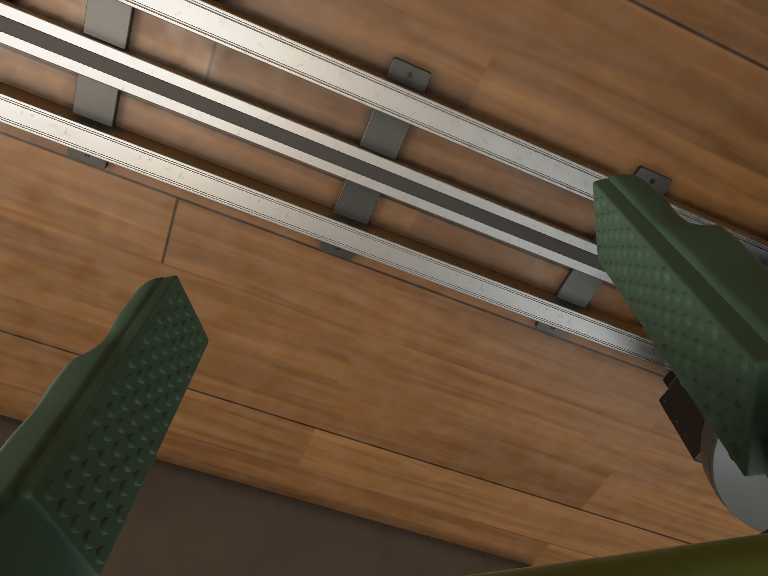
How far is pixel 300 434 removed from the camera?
1.189 metres

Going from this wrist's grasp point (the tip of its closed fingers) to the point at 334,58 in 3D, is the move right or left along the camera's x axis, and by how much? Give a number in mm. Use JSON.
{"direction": "left", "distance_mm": 68}

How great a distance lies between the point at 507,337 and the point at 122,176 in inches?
28.11

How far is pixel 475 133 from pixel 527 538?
3.223 ft

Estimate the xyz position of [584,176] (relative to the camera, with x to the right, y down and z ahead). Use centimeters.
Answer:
(30.1, -16.8, 86.1)

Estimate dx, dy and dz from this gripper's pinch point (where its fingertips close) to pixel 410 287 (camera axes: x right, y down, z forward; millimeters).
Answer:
(46, 4, 862)

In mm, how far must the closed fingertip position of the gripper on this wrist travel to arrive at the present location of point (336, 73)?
712

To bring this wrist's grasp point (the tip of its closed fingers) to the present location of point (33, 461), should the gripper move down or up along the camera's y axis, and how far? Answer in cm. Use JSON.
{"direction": "down", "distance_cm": 3.4}

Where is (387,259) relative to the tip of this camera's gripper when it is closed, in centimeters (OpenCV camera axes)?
(0.5, -4.1, 79.0)

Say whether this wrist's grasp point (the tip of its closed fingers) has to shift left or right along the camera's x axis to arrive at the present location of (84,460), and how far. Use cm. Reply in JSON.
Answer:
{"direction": "left", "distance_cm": 5.3}

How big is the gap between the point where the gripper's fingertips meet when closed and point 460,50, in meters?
0.752

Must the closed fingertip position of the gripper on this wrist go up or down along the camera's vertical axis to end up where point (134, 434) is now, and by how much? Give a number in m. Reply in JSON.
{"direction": "down", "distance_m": 0.035}

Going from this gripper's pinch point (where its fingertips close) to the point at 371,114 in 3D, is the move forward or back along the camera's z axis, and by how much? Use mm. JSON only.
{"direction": "forward", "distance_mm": 702}

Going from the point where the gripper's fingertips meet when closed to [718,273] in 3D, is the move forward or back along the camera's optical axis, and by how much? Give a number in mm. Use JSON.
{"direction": "back", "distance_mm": 55}

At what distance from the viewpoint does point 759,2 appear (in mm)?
776

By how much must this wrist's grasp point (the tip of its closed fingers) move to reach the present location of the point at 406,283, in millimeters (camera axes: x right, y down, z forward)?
(39, -3, 858)

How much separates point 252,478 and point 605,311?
2.675 ft

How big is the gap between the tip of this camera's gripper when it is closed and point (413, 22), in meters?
0.745

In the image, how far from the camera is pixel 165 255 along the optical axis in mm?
984

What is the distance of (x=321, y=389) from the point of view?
3.699 feet
